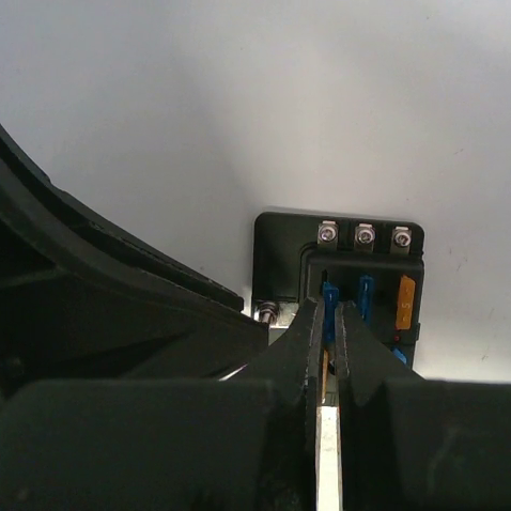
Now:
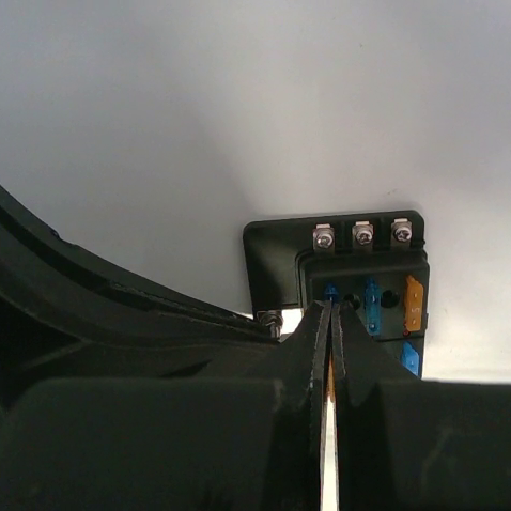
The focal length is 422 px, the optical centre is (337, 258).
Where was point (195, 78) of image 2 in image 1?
[284, 53]
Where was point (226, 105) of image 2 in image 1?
[307, 75]
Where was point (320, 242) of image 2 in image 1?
moved
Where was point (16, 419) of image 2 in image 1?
on the gripper
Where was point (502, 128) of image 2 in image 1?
out of view
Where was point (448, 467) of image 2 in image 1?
on the gripper
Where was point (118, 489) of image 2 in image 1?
on the gripper
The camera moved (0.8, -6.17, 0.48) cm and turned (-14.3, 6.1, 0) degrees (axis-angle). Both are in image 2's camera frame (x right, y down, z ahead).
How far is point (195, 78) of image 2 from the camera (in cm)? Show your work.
In image 1: (284, 53)
Lens distortion: small
With the camera's turn undone = (284, 53) rotated by (14.3, -6.1, 0) degrees = (223, -106)
Disparity in y = -106 − 78 = -184 px
Pixels from centre = -106 − 258 = -364 px
Depth = (focal length × move down − pixels from centre × move ahead) ÷ disparity = (422 × (-6.17) − (-364) × 0.48) ÷ (-184) = (-2603.74 − (-174.72)) ÷ (-184) = -2429.02 ÷ (-184) = 13.2 cm
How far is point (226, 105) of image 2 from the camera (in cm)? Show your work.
In image 1: (307, 75)
Lens distortion: small
With the camera's turn undone = (307, 75) rotated by (14.3, -6.1, 0) degrees = (252, -73)
Disparity in y = -73 − 105 = -178 px
Pixels from centre = -73 − 258 = -331 px
Depth = (focal length × move down − pixels from centre × move ahead) ÷ disparity = (422 × (-6.17) − (-331) × 0.48) ÷ (-178) = (-2603.74 − (-158.88)) ÷ (-178) = -2444.86 ÷ (-178) = 13.7 cm
